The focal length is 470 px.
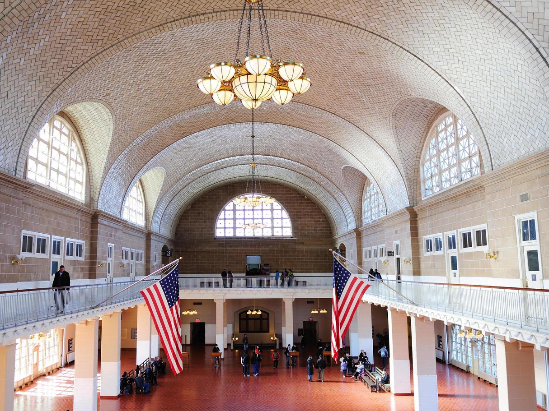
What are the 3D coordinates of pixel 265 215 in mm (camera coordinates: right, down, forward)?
(-759, 846, 38114)

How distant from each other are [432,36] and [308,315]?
27.7m

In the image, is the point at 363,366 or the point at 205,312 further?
the point at 205,312

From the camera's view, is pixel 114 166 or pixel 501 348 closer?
pixel 501 348

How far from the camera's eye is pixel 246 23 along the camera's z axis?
14.1m

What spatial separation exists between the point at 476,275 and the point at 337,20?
9241 mm

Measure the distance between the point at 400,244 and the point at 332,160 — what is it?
23.8ft

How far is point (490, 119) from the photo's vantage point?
1308cm

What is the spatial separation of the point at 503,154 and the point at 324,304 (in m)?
24.9

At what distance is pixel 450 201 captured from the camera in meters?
17.3

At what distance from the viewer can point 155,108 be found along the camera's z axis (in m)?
18.8

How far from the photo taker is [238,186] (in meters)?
38.2

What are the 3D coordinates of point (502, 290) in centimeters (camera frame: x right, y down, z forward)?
(520, 195, 1097)

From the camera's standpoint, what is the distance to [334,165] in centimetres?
2803

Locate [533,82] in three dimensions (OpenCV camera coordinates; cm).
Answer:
(595, -284, 1100)

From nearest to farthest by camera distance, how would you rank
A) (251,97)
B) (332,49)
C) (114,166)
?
(251,97), (332,49), (114,166)

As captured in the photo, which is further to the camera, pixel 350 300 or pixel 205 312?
pixel 205 312

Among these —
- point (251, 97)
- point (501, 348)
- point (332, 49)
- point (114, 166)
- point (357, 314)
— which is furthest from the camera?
point (357, 314)

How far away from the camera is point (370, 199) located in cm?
2803

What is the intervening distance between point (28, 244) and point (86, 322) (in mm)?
3717

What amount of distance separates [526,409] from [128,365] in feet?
70.5

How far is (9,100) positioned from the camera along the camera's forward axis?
38.8ft

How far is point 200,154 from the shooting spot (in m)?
27.9
